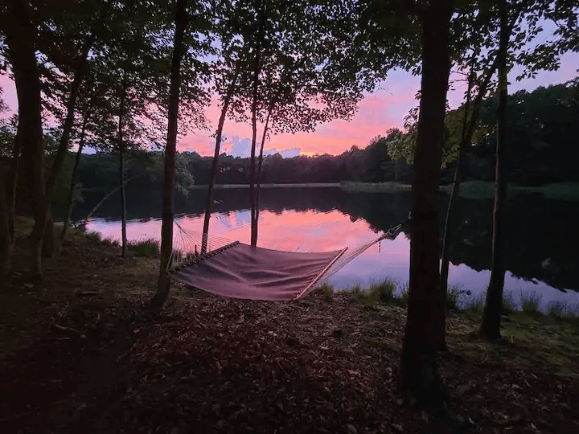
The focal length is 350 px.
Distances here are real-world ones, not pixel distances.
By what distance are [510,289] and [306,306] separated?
199 inches

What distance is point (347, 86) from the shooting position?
5426 mm

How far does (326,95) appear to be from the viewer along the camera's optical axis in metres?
6.02

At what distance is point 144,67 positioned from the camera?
411 cm

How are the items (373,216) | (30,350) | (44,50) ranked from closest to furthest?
1. (30,350)
2. (44,50)
3. (373,216)

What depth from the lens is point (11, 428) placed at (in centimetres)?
196

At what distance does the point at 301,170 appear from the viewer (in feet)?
218

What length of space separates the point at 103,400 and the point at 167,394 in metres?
0.42

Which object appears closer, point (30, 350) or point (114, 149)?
point (30, 350)

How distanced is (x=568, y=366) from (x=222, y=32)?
5.02 m

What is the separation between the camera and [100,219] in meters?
18.5

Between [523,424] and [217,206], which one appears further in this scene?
[217,206]

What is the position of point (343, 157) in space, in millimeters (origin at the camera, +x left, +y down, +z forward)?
(-9704, -10567, 62312)

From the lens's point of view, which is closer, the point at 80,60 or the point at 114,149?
the point at 80,60

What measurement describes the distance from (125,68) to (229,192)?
43562 mm

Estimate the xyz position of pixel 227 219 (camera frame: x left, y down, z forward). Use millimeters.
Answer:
(3428, 157, 19422)

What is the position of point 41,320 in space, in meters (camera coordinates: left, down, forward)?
(2.37, 0.99, 3.34)

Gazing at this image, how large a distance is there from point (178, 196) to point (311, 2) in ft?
102

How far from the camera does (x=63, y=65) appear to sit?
4945 millimetres

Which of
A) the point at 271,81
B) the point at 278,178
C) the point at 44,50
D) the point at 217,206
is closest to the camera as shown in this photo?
the point at 44,50

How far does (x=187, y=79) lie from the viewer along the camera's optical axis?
4.72 metres

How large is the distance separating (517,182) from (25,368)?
40542 mm

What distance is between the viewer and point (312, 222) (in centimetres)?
1925
